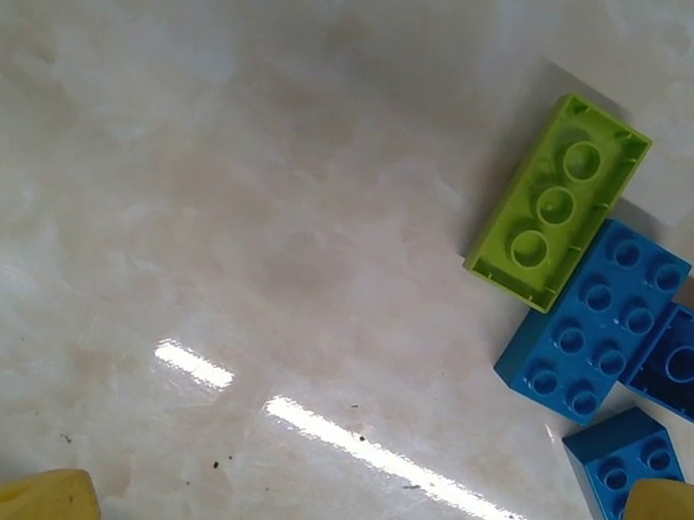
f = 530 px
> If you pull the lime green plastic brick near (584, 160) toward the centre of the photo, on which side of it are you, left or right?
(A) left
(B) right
(A)
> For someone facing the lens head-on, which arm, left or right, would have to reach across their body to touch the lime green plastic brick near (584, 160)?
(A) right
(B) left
(A)
